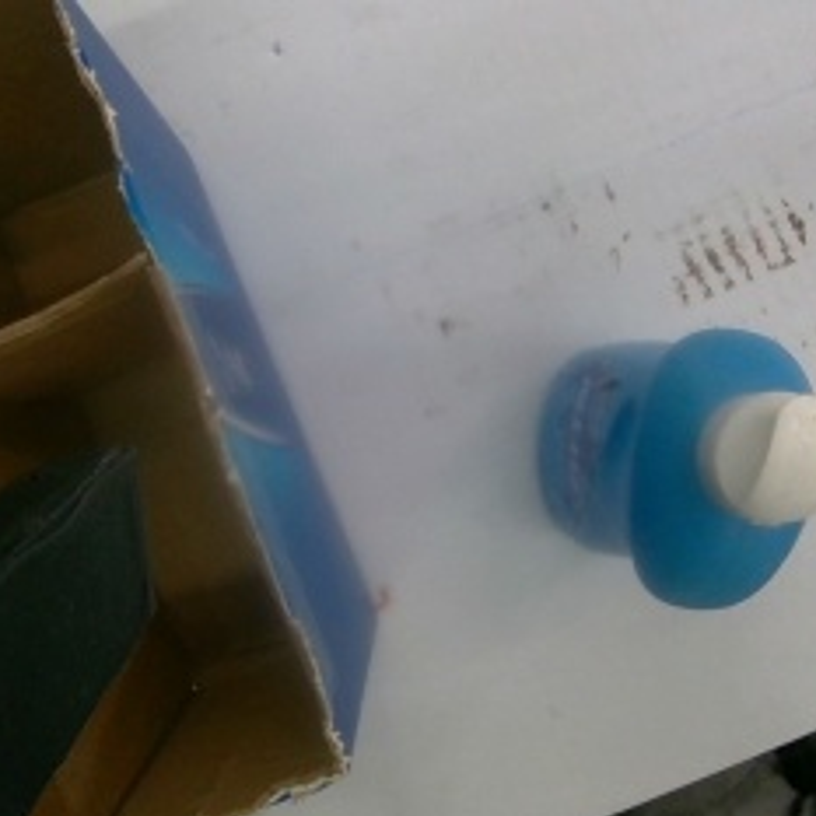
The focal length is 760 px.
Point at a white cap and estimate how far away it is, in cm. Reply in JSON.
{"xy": [768, 446], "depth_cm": 17.9}
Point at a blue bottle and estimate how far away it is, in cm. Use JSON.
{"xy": [691, 450], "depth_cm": 19.9}
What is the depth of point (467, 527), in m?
0.37
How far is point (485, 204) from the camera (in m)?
0.37
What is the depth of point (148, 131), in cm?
27.2
